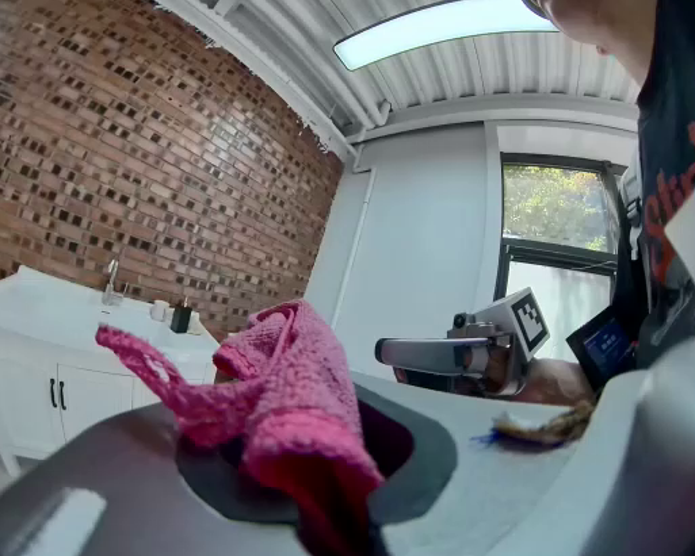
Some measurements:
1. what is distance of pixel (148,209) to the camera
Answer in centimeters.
76.1
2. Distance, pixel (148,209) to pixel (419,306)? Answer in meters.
1.685
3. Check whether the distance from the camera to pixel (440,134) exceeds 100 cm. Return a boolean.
True
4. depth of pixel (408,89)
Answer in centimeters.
141.2
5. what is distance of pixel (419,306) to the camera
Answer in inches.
51.0
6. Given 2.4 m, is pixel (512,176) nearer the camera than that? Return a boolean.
True
